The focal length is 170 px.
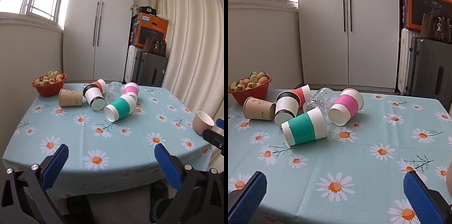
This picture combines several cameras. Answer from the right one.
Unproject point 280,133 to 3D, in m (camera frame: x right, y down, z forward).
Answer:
(-0.155, 0.055, 0.417)

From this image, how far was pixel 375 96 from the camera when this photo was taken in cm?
60.9

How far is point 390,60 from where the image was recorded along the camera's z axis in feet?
5.276

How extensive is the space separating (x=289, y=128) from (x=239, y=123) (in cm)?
24.0

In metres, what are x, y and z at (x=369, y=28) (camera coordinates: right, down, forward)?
(0.290, -0.820, 1.493)

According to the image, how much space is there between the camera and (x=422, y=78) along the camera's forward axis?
1136 mm

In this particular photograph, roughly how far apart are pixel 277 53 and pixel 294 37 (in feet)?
1.255

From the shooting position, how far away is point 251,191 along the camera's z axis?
0.265ft

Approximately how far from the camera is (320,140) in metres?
0.392

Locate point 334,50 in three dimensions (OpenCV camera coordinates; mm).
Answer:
(-55, -636, 1663)

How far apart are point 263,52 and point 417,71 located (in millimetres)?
1157

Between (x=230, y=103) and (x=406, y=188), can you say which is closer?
(x=406, y=188)

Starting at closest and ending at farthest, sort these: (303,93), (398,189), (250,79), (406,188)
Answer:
(406,188), (398,189), (303,93), (250,79)

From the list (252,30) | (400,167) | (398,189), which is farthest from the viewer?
(252,30)

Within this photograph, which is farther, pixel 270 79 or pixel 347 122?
pixel 270 79

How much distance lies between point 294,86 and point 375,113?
1401 mm

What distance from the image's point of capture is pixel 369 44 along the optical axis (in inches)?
61.92

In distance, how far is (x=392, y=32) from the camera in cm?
146.5

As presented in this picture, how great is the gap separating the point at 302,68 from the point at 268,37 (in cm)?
71.2

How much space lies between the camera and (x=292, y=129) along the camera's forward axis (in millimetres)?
347

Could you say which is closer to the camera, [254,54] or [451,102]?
[254,54]

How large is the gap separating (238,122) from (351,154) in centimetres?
37.9

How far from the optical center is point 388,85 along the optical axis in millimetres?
1738
